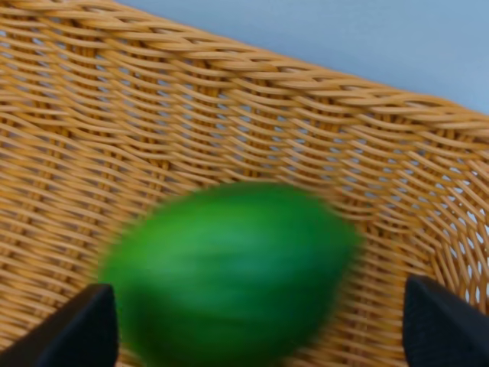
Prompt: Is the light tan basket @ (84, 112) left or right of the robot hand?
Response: Left

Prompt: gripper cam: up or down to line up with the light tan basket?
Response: Up

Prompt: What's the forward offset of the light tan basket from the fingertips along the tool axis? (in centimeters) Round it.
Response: 14 centimeters

